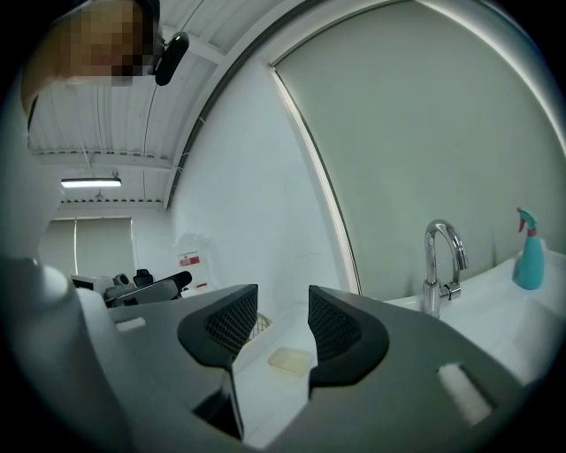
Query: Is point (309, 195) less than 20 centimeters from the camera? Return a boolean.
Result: false
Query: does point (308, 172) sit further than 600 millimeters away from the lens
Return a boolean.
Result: false
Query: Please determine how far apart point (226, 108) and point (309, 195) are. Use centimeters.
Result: ~120.8 centimeters
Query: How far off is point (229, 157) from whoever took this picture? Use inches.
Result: Somewhere near 33.5 inches.
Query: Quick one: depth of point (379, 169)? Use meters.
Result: Roughly 0.433 meters.
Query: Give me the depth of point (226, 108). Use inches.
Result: I'd estimate 36.6 inches.
